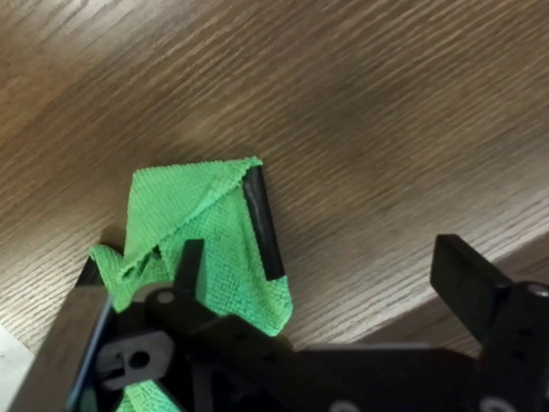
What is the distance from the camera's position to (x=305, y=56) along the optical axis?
166 millimetres

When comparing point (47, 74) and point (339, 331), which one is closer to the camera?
point (47, 74)

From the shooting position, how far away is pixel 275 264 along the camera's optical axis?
0.602ft

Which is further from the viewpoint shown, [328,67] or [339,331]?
[339,331]

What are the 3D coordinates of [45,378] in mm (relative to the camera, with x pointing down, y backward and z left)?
(35, -82, 46)

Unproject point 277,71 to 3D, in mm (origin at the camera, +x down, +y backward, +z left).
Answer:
(-54, -168, -1)

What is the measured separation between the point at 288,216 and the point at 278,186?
0.015m

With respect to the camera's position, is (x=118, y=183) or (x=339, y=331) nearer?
(x=118, y=183)

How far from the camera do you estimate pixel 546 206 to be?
0.190 meters

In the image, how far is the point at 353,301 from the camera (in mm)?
209

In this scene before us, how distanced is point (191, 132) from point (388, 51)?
85 millimetres

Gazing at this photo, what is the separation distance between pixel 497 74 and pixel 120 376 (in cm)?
16.8

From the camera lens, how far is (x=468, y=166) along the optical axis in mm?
183

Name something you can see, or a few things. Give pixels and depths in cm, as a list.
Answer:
- cloth [176,192]: 17.2 cm

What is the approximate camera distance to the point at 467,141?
0.586 feet

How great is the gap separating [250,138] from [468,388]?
122 mm

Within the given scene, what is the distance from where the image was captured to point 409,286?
20.5cm

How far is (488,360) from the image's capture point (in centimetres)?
9.3
